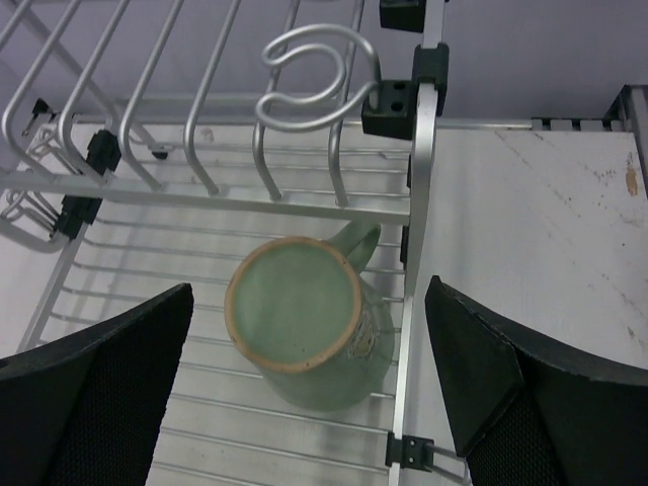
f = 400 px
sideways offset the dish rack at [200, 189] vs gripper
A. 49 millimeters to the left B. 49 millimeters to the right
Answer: A. 49 millimeters to the left
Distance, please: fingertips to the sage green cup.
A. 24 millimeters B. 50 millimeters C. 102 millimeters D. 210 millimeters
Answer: B. 50 millimeters
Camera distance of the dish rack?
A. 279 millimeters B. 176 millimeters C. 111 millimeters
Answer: B. 176 millimeters
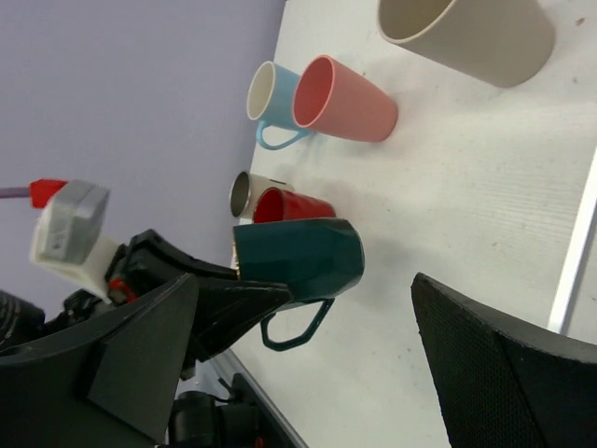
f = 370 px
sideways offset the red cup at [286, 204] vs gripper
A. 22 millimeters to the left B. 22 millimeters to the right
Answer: A. 22 millimeters to the left
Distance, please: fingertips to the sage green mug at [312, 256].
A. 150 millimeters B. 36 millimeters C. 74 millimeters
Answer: A. 150 millimeters
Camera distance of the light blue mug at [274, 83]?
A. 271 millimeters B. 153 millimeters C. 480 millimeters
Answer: C. 480 millimeters
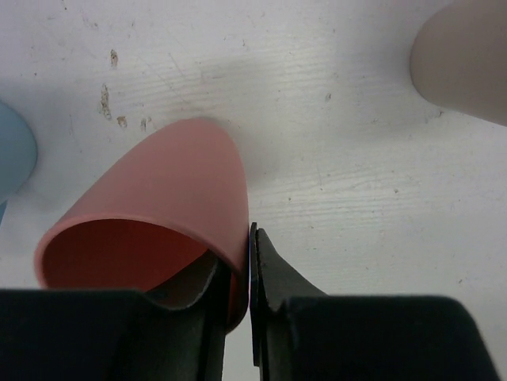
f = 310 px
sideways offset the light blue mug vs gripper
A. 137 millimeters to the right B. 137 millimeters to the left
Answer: B. 137 millimeters to the left
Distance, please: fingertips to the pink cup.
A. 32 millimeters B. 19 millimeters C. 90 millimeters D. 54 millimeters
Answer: D. 54 millimeters
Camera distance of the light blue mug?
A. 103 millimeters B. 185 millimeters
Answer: B. 185 millimeters
